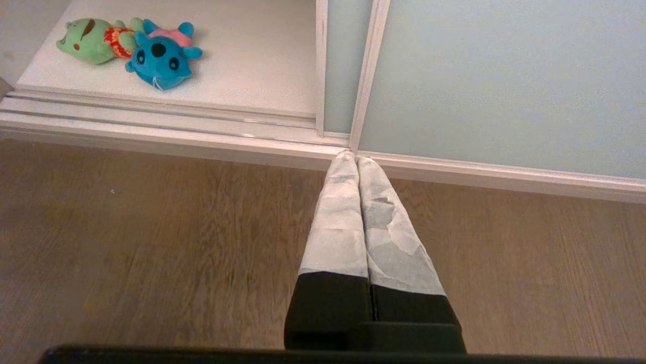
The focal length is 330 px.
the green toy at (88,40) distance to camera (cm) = 76
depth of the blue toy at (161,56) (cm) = 75
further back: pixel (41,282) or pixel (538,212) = pixel (538,212)
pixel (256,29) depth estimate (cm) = 90
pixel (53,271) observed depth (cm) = 69
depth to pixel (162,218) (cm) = 75
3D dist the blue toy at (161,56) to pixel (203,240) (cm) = 44
